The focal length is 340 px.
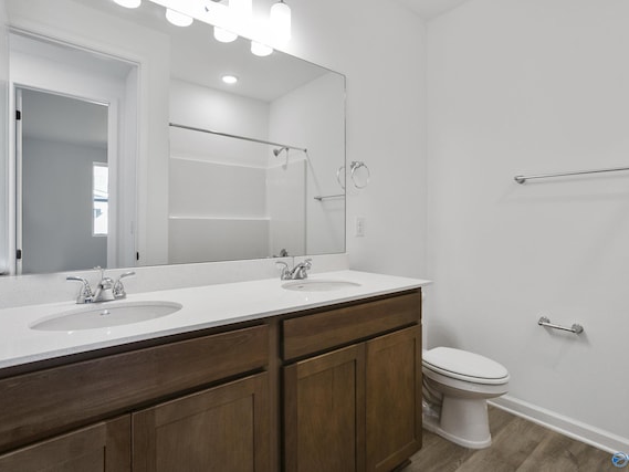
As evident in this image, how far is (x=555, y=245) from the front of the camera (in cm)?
185

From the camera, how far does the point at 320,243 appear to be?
1878mm

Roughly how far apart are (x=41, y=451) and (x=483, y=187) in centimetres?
230

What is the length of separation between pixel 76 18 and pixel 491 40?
217 cm

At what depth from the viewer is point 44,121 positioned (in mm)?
1123

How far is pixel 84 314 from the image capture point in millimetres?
1032

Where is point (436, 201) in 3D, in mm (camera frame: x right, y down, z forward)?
(856, -242, 2408)

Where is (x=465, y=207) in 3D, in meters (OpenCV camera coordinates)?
(0.99, -0.19, 2.25)

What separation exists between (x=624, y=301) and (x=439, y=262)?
38.6 inches

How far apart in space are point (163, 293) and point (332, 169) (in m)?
1.10

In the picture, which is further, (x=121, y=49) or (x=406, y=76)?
(x=406, y=76)

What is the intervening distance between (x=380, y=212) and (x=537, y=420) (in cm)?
145

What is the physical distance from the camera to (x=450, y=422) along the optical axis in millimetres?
1740

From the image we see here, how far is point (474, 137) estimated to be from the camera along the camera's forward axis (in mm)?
2187

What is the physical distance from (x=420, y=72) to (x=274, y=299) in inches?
80.1

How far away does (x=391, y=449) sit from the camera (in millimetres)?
1375

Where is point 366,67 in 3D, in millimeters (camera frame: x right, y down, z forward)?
(313, -1013, 2059)

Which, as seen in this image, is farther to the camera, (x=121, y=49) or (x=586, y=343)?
(x=586, y=343)

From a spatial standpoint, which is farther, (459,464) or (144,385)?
(459,464)

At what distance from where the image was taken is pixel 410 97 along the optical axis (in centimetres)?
231

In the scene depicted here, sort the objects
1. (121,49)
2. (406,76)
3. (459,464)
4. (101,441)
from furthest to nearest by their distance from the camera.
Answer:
(406,76) → (459,464) → (121,49) → (101,441)

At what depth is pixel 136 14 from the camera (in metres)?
1.31

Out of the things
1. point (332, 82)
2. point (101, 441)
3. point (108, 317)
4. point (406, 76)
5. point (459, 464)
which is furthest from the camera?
point (406, 76)
